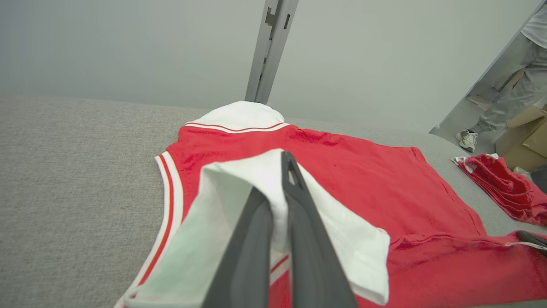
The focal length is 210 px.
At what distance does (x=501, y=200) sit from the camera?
1.193 ft

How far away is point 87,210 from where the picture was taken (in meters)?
0.162

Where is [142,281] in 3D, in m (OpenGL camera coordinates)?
(-0.092, -0.094, -0.137)

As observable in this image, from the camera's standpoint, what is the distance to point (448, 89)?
2.942 feet

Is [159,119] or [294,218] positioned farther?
[159,119]

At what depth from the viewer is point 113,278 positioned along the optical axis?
0.135 m

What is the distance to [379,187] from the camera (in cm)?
28.1

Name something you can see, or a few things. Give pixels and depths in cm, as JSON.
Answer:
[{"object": "grey post", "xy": [269, 47], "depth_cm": 57.4}]

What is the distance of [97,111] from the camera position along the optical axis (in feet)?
0.870

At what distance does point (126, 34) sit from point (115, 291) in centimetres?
52.0

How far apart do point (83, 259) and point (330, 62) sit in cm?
68.8

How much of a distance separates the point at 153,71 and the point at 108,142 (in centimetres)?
36.6

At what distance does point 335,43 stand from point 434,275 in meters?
0.602

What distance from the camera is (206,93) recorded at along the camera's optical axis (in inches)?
23.37

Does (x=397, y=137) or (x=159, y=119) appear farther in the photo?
(x=397, y=137)

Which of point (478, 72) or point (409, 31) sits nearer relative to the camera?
point (409, 31)

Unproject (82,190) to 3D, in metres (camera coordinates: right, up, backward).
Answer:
(-0.170, -0.040, -0.173)

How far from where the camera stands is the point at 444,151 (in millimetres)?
479
